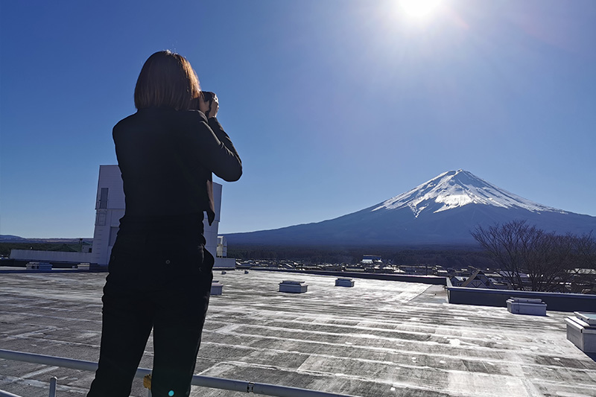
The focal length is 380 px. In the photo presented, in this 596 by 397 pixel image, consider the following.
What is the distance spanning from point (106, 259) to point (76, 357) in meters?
31.5

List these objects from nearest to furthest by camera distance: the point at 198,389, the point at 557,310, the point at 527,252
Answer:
the point at 198,389
the point at 557,310
the point at 527,252

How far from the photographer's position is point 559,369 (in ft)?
19.5

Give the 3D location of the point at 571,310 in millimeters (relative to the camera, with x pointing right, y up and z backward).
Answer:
(10680, -4371, -15039)

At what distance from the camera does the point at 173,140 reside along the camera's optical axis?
4.76ft

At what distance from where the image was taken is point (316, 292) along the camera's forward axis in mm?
19188

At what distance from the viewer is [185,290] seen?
1.33 meters

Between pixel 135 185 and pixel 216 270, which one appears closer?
pixel 135 185

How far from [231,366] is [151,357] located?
1325mm

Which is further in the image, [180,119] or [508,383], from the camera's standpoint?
[508,383]

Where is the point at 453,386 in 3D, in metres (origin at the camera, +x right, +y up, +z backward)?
(1.99, -2.41, -4.92)

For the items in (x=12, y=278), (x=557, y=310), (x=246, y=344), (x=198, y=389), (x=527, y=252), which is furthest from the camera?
(x=527, y=252)

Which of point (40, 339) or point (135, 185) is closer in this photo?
point (135, 185)

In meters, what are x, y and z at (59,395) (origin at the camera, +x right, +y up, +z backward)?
(-2.68, -2.22, -4.32)

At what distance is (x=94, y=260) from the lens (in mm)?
34125

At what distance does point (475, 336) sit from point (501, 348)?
1.15 m

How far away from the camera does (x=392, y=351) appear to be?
6.71m

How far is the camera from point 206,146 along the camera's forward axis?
4.76 ft

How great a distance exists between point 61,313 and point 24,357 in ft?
28.6

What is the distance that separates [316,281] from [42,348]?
71.4ft

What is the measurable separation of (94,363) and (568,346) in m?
8.77

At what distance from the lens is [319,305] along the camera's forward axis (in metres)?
13.3

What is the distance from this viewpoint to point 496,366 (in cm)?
593
